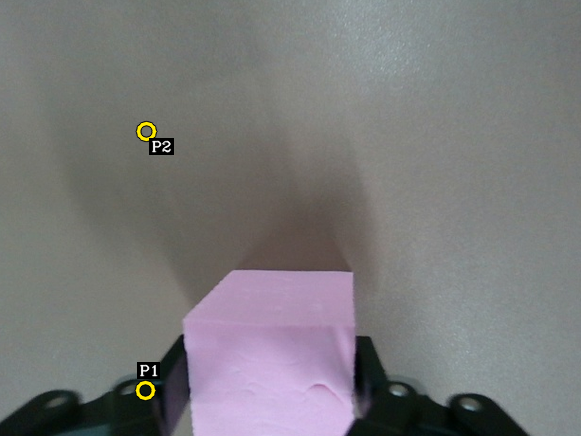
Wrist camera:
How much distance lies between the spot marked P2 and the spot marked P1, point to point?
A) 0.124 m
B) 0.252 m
A) 0.124 m

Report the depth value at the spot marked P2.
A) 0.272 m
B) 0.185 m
B) 0.185 m

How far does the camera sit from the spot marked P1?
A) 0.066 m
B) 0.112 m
B) 0.112 m

